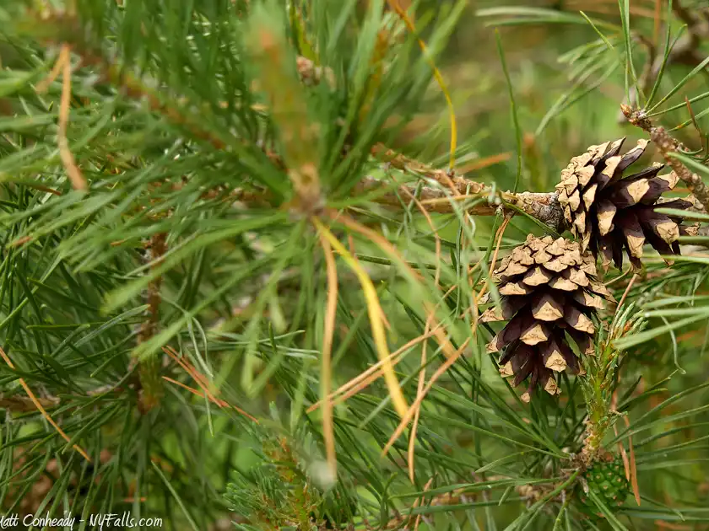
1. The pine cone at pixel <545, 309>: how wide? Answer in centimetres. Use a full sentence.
Side to side, the width of the pine cone at pixel <545, 309> is about 3.6 cm.
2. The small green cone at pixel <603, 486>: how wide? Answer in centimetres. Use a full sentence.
Side to side, the width of the small green cone at pixel <603, 486> is about 1.5 cm.
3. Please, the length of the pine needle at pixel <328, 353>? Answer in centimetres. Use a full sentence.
Measured end to end, the pine needle at pixel <328, 353> is approximately 5.6 cm.
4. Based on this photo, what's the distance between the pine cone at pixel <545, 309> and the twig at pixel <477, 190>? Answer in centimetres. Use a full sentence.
The Euclidean distance from the pine cone at pixel <545, 309> to the twig at pixel <477, 190> measures 3.9 cm.
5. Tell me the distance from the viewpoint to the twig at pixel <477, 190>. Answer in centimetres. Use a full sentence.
In camera coordinates, the twig at pixel <477, 190> has a depth of 24.9 cm.
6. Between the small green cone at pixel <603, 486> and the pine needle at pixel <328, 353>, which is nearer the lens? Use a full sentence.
The pine needle at pixel <328, 353> and the small green cone at pixel <603, 486> differ in depth, and the closer of them is the pine needle.
